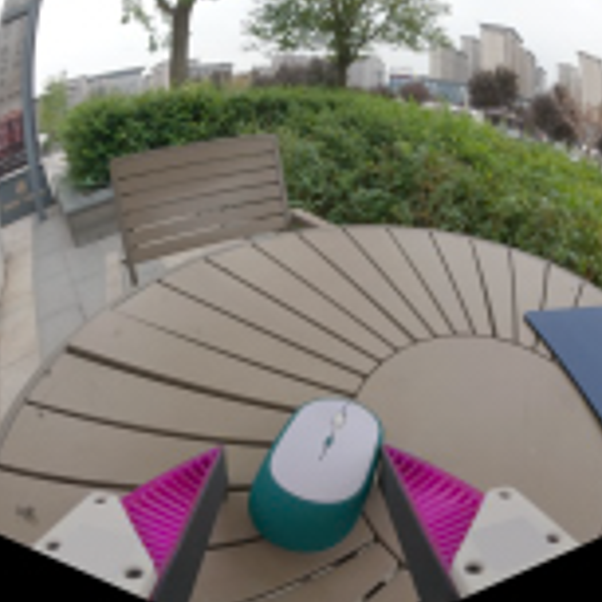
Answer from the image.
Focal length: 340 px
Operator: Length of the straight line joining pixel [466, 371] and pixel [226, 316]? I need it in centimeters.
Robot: 22.0 centimetres
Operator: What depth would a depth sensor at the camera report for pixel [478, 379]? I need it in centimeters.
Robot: 24.8 centimetres
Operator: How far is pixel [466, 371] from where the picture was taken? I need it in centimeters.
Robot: 25.6 centimetres
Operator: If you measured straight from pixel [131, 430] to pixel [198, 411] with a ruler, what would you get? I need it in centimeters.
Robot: 5.1 centimetres
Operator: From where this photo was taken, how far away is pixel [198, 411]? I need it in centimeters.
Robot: 22.4 centimetres
